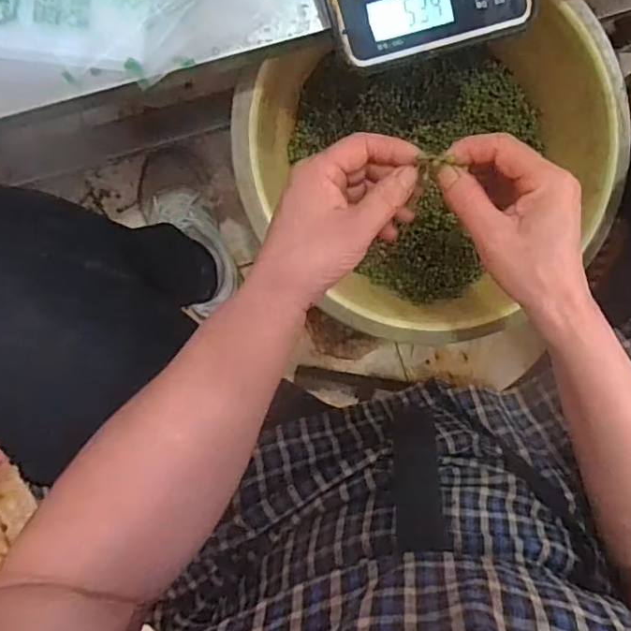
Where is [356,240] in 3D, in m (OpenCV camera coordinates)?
(0.029, -0.047, 0.347)

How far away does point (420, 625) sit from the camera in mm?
237

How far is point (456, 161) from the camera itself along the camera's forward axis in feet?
1.12

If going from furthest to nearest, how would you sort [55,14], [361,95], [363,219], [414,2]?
[361,95], [55,14], [414,2], [363,219]

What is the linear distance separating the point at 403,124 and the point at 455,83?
0.244 feet

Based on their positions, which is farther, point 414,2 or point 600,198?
point 600,198

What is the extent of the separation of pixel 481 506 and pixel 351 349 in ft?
1.11

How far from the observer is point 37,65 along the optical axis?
1.385 feet

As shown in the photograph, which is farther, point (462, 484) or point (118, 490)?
point (462, 484)

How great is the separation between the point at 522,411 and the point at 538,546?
11.9 centimetres

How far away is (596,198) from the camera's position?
1.734 ft

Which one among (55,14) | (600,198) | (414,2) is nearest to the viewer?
(414,2)

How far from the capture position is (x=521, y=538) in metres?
0.35

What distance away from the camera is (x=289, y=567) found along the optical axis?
395mm

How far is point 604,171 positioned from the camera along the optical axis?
1.718 feet

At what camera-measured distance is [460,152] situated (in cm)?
34.0

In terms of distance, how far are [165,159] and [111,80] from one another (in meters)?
0.45

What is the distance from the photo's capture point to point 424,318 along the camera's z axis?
565mm

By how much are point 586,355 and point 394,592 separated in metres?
0.17

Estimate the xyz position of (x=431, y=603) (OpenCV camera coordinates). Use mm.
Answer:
(53, 123, 249)

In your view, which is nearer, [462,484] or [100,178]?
[462,484]

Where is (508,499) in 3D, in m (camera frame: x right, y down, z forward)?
(0.137, 0.126, 0.383)

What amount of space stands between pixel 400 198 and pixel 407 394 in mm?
209
